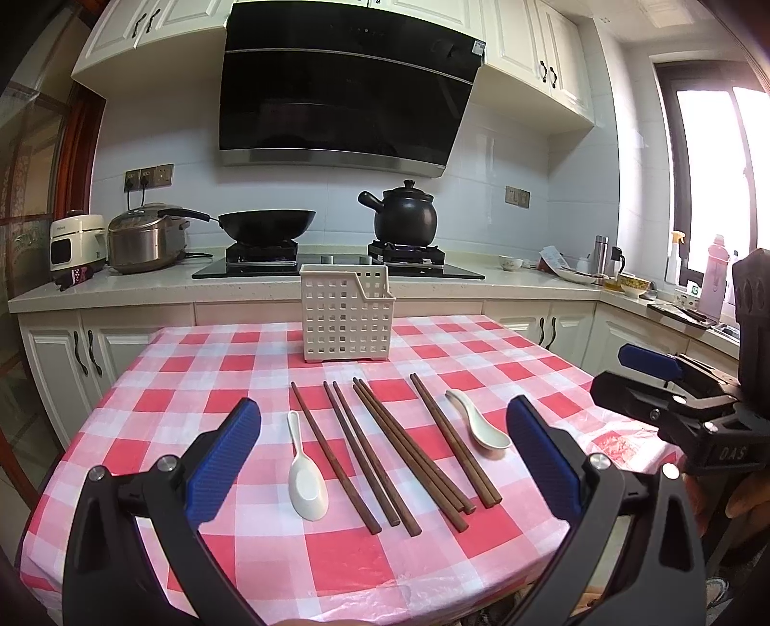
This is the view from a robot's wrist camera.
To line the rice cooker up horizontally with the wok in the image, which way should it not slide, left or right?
Left.
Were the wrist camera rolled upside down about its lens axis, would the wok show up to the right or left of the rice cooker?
Left.
